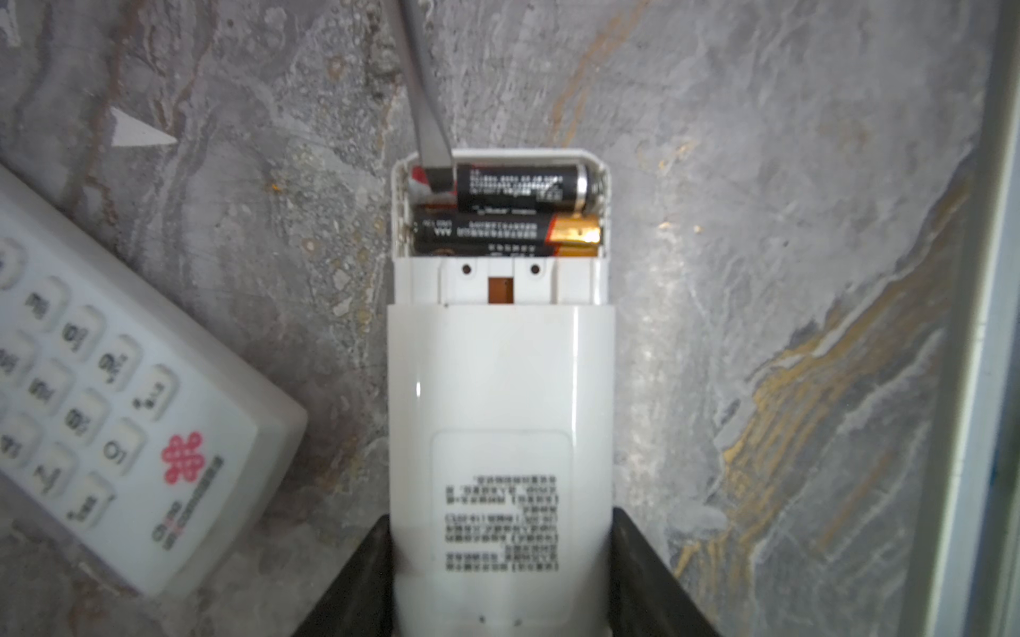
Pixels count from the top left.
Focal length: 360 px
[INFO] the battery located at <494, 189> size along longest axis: 3.1 cm
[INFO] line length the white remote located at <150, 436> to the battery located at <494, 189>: 9.2 cm
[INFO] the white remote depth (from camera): 7.8 cm
